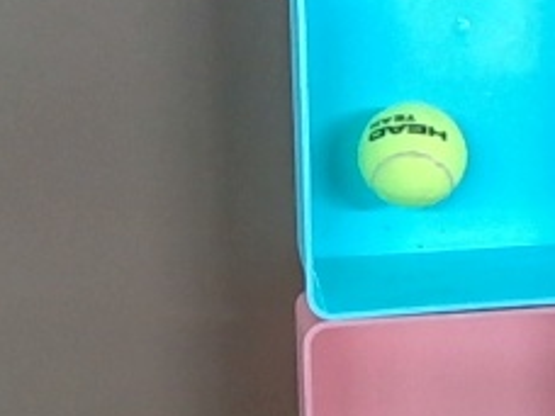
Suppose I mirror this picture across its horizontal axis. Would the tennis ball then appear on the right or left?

right

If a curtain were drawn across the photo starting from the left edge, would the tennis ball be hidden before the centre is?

no

